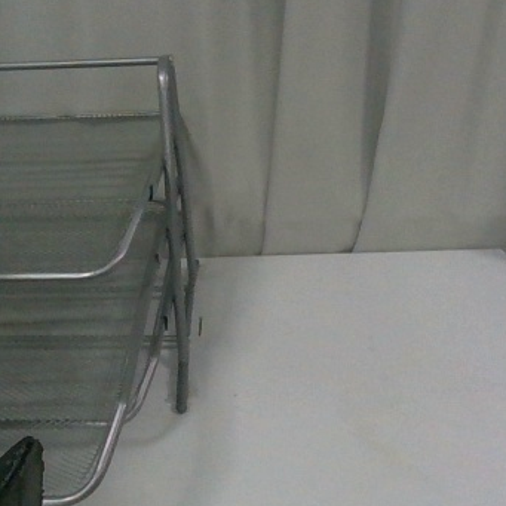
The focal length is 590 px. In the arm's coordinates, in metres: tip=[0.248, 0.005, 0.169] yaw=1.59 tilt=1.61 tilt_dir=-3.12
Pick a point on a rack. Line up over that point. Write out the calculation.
Rack: pixel (174, 168)
Going straight down, the gripper lands: below the picture
Offset right in the picture: about -0.041 m
Offset up in the picture: about 0.393 m
Picture right, in the arm's axes = (cos(yaw), sin(yaw)) = (cos(1.59), sin(1.59)) = (-0.019, 1.000)
Picture up, in the arm's axes = (-sin(yaw), cos(yaw)) = (-1.000, -0.019)
Move = offset right * picture right + offset up * picture up = -0.041 * (-0.019, 1.000) + 0.393 * (-1.000, -0.019) = (-0.392, -0.048) m
Goal = tip + move = (0.248, 0.005) + (-0.392, -0.048) = (-0.144, -0.043) m
Length of the move = sqrt((-0.392)^2 + (-0.048)^2) = 0.395 m
Lined up to begin with (within 0.02 m)? 0.395 >= 0.02, so no
